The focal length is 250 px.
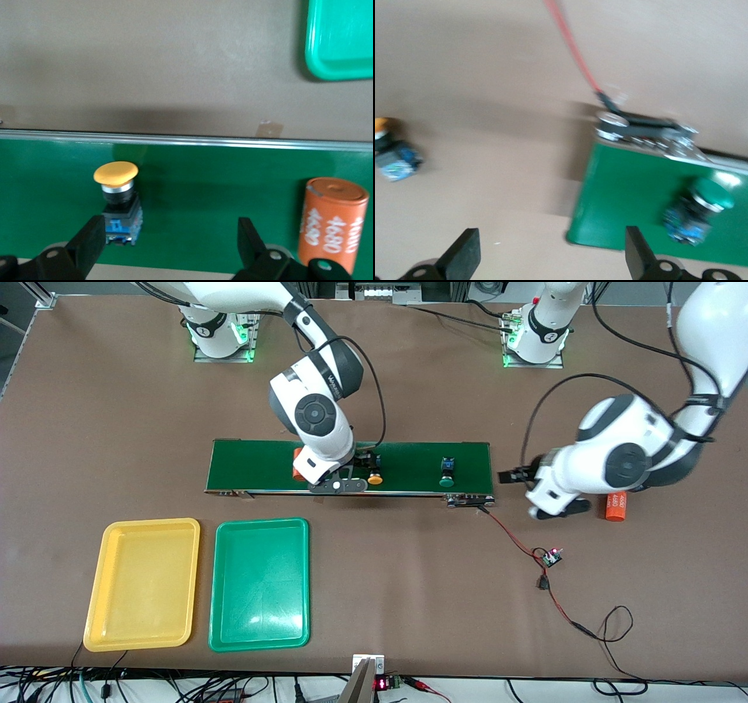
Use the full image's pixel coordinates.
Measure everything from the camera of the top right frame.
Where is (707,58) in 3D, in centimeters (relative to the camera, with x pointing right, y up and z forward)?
(17.1, 9.5, 28.1)

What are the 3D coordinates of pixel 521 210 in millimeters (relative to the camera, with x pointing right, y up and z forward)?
(-62, -109, 385)

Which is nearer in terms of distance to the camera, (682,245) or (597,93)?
(597,93)

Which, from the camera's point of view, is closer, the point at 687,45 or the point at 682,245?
the point at 687,45

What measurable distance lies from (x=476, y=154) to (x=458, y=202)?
0.304 ft

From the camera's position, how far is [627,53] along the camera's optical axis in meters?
0.279

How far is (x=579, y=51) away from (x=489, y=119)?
138 mm

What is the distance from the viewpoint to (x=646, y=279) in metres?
0.094

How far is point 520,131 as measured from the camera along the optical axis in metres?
0.324

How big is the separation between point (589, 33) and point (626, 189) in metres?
0.180

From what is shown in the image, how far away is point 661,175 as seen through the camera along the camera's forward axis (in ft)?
0.899

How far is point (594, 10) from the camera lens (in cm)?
25.9

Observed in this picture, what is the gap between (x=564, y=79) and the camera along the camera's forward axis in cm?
29.3

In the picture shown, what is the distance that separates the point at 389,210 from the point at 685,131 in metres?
0.437

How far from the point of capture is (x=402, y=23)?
266 mm

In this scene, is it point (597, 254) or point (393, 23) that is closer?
point (393, 23)

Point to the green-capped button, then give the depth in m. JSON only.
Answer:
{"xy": [695, 210], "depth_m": 0.271}

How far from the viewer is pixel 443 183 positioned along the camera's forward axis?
36.2 cm
